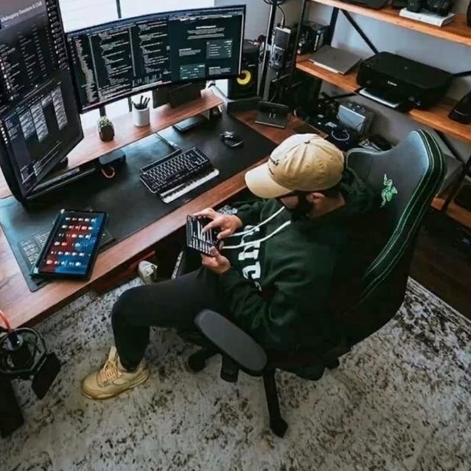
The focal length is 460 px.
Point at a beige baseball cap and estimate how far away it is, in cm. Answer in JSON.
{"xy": [298, 167], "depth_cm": 112.7}
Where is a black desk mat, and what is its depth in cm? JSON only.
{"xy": [126, 188], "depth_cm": 160.8}
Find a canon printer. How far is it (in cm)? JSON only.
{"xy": [402, 81], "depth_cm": 197.1}
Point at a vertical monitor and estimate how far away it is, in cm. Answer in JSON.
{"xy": [20, 76], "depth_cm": 130.1}
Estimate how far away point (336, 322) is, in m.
1.206
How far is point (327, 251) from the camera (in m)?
1.155
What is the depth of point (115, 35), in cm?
153.2
